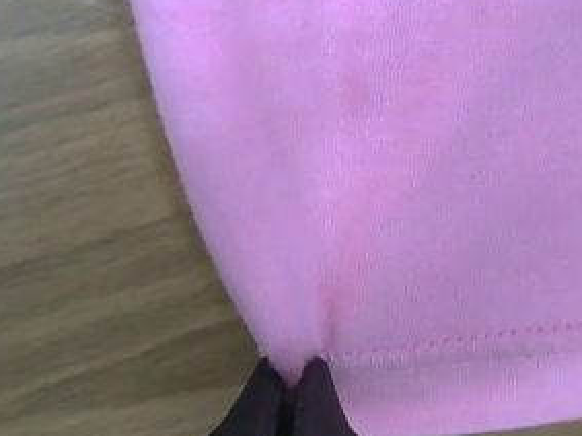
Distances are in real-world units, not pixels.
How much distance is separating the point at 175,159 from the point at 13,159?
0.025m

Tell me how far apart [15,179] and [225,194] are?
3.3 cm

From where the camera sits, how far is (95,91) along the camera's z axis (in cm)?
12.3

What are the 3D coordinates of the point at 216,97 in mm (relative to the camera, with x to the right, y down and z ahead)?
(-11, -18, 124)

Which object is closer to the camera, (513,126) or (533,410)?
(513,126)

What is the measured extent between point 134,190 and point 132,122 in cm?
1.2

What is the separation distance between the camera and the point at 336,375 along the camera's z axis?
15.1cm

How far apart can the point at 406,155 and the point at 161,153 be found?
0.129ft

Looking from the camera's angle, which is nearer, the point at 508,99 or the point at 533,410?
the point at 508,99

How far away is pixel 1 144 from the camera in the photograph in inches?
4.96

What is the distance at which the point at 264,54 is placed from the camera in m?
0.123

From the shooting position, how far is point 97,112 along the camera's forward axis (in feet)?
0.409

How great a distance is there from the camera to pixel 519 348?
15.1cm

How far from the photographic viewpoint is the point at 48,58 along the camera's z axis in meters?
0.120

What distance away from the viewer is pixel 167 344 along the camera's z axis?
146 mm

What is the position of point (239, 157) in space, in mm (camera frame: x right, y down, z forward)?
(-8, -9, 129)

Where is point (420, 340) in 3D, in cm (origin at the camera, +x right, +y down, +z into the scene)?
(2.4, 2.3, 14.8)

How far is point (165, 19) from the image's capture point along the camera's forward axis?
11.7 centimetres

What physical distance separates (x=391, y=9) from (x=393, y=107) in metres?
0.015

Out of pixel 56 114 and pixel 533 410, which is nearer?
pixel 56 114
